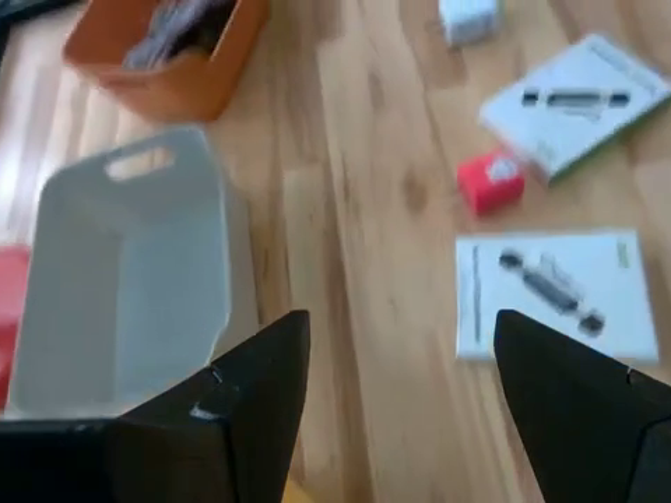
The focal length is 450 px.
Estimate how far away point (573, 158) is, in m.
0.329
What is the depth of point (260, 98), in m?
0.449
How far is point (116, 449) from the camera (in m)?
0.038
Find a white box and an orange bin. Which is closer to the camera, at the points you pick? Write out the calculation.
White box: at (589, 264), depth ≈ 29.7 cm
Orange bin: at (176, 92), depth ≈ 40.9 cm
Depths: 29.7 < 40.9
Closer to the camera: white box
